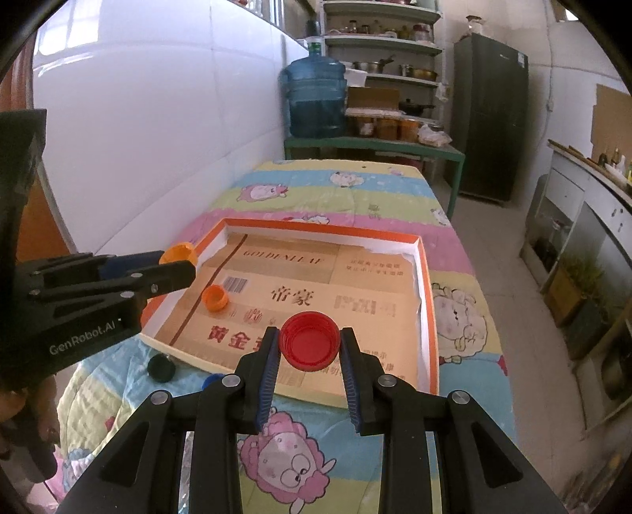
[request] Is the spot at column 164, row 218 set back farther from the camera than the spot at column 507, row 270? (yes/no)
[reply] no
[request] What's farther from the viewpoint: the spot at column 220, row 344 or the spot at column 352, row 197?
[reply] Measured from the camera, the farther of the spot at column 220, row 344 and the spot at column 352, row 197 is the spot at column 352, row 197.
[request] How far away does the spot at column 161, row 235 sit from the point where this was shot? Answer in cm.
[reply] The camera's distance to the spot at column 161, row 235 comes out to 38.2 cm.
[request] Compared to the spot at column 215, row 157, how much farther from the lens is the spot at column 491, row 259? Answer in cm.
[reply] Along the viewing axis, the spot at column 491, row 259 lies beyond the spot at column 215, row 157 by 61.7 cm.
[request] Measure the straight-line distance from the spot at column 507, row 270 to the spot at column 164, row 218. Answer in cm.
[reply] A straight line from the spot at column 507, row 270 to the spot at column 164, row 218 would be 151.8 cm long.
